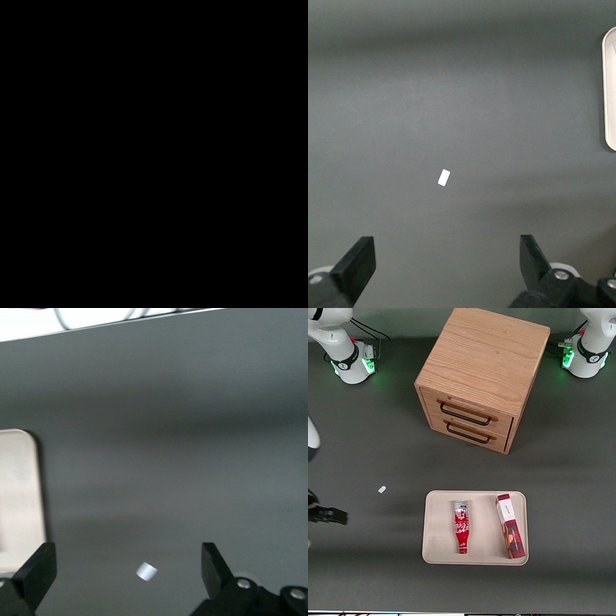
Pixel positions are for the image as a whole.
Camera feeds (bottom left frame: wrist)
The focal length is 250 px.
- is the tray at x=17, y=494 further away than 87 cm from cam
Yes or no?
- no
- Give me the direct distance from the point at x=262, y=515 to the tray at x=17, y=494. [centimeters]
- around 43.5 cm
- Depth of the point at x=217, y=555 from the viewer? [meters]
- around 0.123 m
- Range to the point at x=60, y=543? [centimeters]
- around 44.2 cm
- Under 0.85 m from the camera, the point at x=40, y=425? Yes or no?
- yes
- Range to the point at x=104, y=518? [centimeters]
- around 43.5 cm
